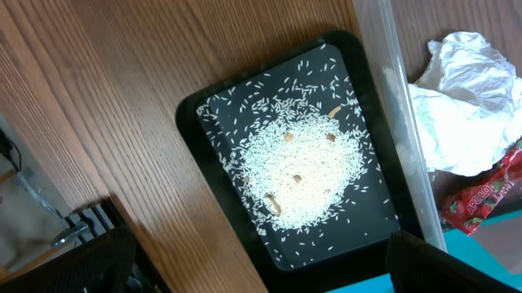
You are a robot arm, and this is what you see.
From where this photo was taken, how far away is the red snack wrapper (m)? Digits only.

0.271

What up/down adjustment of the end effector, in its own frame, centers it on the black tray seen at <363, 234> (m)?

down 0.174

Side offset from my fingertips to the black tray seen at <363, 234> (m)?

right 0.128

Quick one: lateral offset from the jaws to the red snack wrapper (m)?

right 0.214

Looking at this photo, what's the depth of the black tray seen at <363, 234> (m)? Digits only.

0.333

